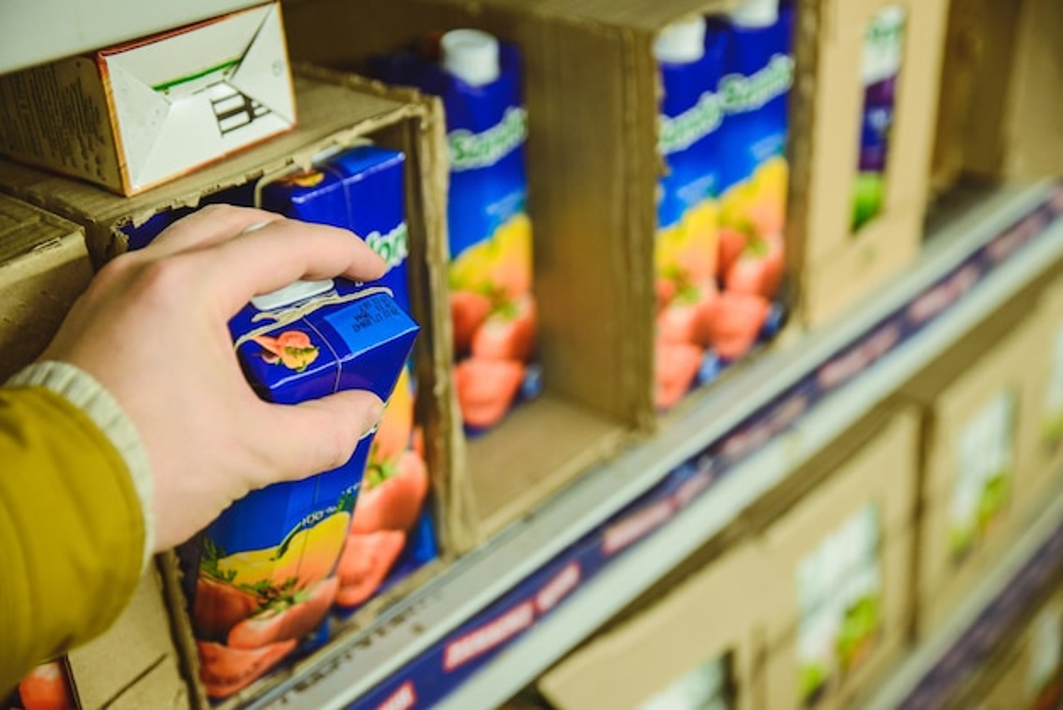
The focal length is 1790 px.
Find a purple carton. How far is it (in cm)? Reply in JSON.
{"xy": [301, 517], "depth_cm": 82.9}
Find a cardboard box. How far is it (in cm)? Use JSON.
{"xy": [973, 457], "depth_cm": 149.6}
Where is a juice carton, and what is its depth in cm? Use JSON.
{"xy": [396, 440], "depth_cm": 92.4}
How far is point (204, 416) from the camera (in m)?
0.72
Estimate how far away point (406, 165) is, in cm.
88.8
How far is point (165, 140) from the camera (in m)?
0.81
